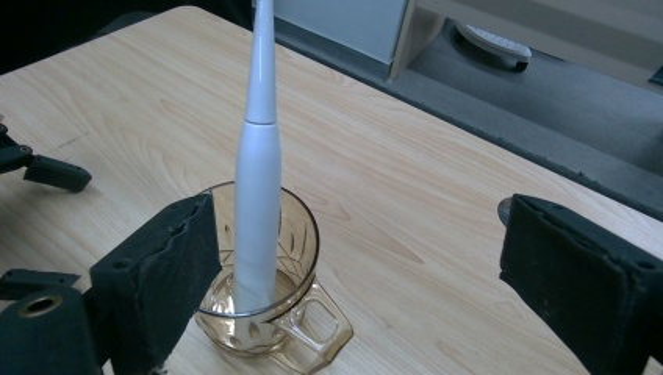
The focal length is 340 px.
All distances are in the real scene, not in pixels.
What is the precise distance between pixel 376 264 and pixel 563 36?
1176 millimetres

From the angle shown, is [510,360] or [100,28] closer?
[510,360]

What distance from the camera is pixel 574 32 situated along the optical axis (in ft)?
3.410

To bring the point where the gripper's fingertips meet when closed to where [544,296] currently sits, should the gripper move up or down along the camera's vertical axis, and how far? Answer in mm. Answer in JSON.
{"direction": "down", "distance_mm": 19}

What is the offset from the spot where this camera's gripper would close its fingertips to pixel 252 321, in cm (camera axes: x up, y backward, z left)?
(-5.7, -4.9, 4.6)

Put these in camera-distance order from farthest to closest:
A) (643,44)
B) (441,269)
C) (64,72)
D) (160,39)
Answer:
(643,44) > (160,39) > (64,72) > (441,269)

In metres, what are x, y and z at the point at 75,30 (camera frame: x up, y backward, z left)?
(0.568, -1.222, 0.924)

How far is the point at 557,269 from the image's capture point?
7.5 centimetres

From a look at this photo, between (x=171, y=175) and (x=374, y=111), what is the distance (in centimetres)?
23.2

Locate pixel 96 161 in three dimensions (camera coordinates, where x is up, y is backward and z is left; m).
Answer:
(0.024, -0.315, 0.219)

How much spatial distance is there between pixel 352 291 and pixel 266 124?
15.8 centimetres

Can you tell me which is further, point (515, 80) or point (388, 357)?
point (515, 80)

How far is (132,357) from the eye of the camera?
2.42 inches

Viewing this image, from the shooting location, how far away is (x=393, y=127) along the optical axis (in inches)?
15.29

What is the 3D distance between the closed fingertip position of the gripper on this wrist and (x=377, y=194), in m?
0.215

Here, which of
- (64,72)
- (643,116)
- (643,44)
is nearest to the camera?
(64,72)

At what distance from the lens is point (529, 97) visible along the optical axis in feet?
4.885

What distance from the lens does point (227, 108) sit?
379 millimetres

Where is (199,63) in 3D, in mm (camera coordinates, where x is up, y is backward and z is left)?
(156, -427, 166)

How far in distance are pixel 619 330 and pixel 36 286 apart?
285 millimetres

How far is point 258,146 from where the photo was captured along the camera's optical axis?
0.160m

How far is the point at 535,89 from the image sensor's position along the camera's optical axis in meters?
1.535

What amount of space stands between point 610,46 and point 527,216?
129.9 cm

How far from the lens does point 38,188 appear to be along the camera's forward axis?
291 mm

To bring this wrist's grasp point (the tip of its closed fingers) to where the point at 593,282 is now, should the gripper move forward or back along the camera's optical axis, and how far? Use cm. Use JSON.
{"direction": "back", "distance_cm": 4.6}

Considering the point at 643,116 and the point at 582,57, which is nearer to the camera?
the point at 582,57

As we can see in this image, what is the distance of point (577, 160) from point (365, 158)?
4.211ft
